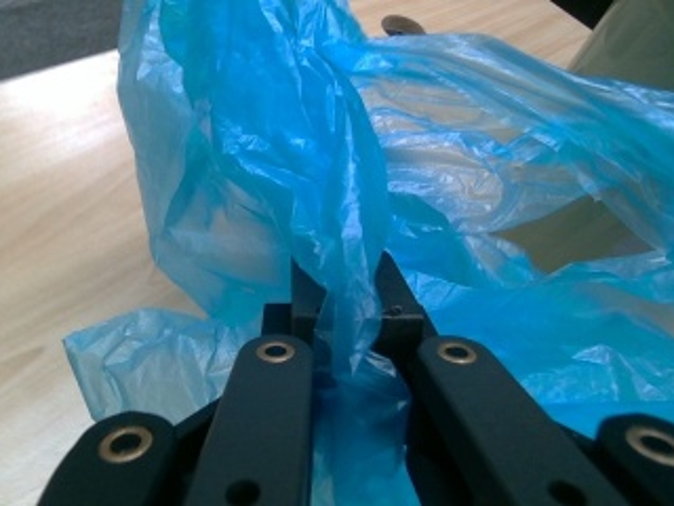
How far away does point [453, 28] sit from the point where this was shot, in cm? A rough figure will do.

50

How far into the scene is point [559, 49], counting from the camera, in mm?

541

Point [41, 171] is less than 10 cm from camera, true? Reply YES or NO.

NO

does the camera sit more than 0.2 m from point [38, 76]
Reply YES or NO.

YES

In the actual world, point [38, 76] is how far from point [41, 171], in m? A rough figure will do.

0.09

